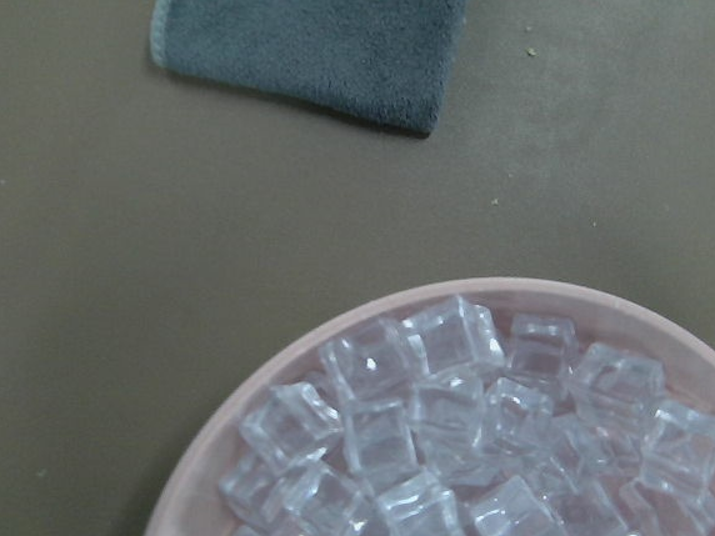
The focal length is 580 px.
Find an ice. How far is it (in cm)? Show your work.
Position in the image: (294, 429)
Edges: (262, 457), (320, 399)
Size in the image = √((320 − 262)² + (457 − 399)²) = 82 px
Physical size ≈ 2.6 cm
Distance = focal length × physical size / size in the image = 580 × 2.6 / 82 = 18.4 cm
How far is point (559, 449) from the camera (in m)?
0.193
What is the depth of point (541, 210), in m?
0.261
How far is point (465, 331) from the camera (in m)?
0.180
